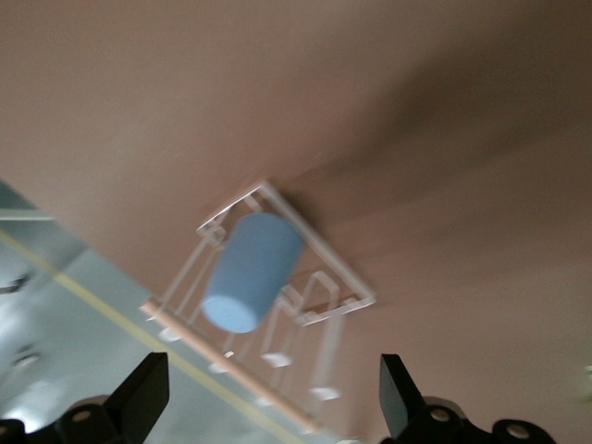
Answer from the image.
Order the spot at 94,97 and the spot at 563,83 by distance to the camera: which is closest? Reply in plain English.
=> In the comparison between the spot at 94,97 and the spot at 563,83, the closer to the camera is the spot at 563,83.
Next: the spot at 52,93 or the spot at 495,109, which is closer to the camera? Reply in plain English.
=> Of the spot at 495,109 and the spot at 52,93, the one nearer the lens is the spot at 495,109.
Kindly provide the distance between the spot at 284,397 and the spot at 495,109. In cm, please. Reply in plain English.
=> The actual distance between the spot at 284,397 and the spot at 495,109 is close to 34.2 cm.
what depth is the spot at 504,83 at
In cm, please. Reply in plain English.
=> In this image, the depth of the spot at 504,83 is roughly 27.0 cm.
